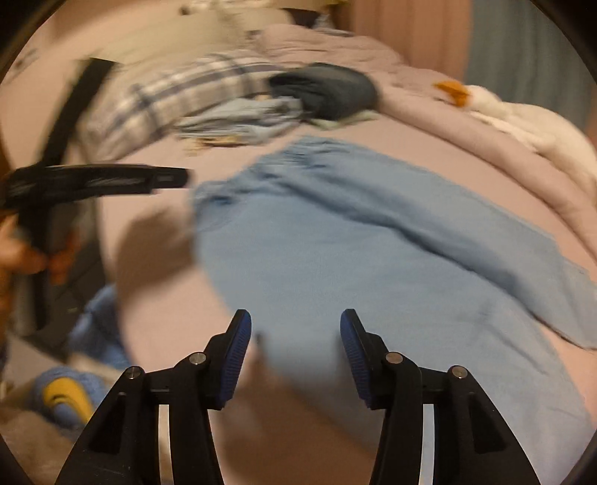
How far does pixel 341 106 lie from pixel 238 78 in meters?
0.283

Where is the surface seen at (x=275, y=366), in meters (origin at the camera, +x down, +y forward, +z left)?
(0.085, 0.156, 0.016)

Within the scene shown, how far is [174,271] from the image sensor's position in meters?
0.207

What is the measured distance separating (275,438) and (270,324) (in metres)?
0.091

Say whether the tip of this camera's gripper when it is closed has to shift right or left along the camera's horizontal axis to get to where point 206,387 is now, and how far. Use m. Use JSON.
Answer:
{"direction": "left", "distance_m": 0.032}

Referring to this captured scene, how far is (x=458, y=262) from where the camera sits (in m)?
0.196

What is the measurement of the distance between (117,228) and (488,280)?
0.461 m

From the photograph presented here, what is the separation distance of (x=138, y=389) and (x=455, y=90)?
808mm

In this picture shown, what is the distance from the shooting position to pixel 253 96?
47.6 centimetres

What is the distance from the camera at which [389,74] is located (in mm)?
523

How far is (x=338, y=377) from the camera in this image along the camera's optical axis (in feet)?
0.482

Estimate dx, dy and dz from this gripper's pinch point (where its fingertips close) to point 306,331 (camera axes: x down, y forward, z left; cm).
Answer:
(2.4, 4.0, -0.6)

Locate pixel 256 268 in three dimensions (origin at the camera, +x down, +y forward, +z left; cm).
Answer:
(1.4, 20.4, 3.6)

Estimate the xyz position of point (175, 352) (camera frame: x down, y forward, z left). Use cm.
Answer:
(8.4, 16.1, 10.2)

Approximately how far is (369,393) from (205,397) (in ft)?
0.184

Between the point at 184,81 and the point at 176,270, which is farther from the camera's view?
the point at 184,81

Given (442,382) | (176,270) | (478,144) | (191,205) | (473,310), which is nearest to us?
(442,382)

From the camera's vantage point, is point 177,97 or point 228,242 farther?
point 177,97

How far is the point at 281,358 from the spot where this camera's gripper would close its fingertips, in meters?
0.053

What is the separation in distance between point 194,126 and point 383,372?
489 mm

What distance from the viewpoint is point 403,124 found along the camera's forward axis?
438 millimetres

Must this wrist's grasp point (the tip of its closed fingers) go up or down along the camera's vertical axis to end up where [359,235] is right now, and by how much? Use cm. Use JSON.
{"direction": "up", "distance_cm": 5.3}

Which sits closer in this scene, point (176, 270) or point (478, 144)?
point (176, 270)

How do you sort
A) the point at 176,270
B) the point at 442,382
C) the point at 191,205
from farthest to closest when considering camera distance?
1. the point at 191,205
2. the point at 176,270
3. the point at 442,382

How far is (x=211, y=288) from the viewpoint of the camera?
196mm

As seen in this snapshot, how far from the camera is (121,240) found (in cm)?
23.5

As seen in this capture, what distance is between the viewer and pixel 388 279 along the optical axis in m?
0.192
